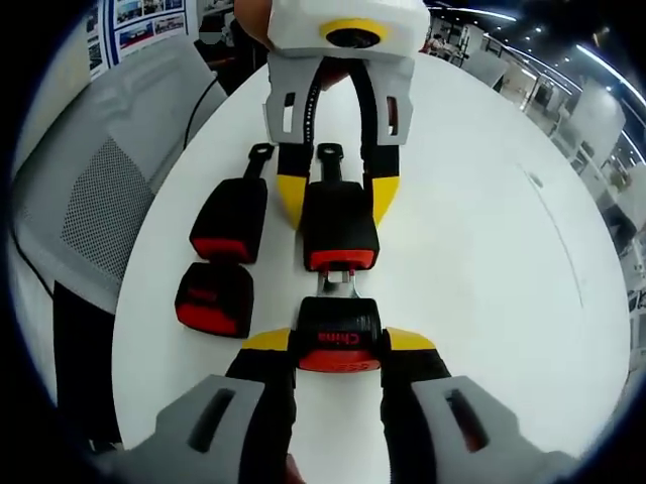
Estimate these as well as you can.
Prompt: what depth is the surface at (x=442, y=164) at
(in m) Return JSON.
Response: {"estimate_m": 0.243}

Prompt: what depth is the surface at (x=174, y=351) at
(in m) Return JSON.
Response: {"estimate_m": 0.116}

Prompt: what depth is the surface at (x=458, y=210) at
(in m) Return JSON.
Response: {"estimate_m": 0.210}

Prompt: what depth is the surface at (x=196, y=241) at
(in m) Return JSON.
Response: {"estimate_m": 0.130}

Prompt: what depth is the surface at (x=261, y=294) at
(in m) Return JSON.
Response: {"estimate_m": 0.149}

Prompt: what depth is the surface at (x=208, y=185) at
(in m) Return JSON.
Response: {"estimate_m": 0.207}

